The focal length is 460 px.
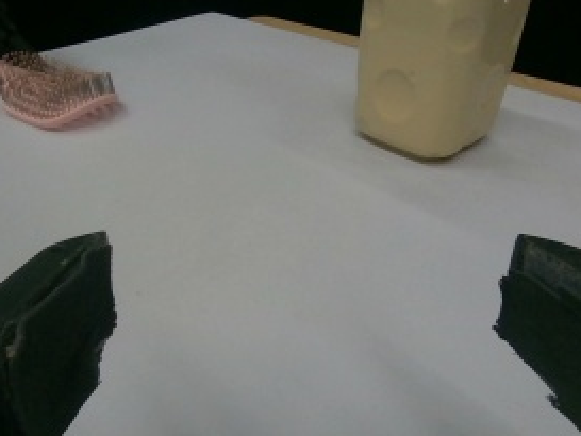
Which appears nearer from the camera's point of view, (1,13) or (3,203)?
(3,203)

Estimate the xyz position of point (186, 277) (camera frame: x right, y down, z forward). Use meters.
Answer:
(-0.052, 0.030, 0.228)

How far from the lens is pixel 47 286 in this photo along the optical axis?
0.223ft

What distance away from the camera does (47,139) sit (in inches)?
13.91

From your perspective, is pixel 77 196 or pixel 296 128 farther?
pixel 296 128

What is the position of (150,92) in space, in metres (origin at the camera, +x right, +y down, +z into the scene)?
(-0.133, -0.118, 0.431)

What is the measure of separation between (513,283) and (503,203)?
0.210m

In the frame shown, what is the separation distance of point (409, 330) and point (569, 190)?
0.163 metres

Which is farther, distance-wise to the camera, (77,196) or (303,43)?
(303,43)

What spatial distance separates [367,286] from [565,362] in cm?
14.6

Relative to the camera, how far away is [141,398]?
0.173 metres

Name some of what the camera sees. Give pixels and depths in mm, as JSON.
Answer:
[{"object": "brush", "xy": [54, 94], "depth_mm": 367}]

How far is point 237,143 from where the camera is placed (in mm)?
347

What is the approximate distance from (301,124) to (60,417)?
323 mm

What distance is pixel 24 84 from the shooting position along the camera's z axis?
390 mm

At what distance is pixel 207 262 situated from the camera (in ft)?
0.778

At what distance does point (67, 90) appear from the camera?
0.369 m

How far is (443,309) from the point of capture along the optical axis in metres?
0.212
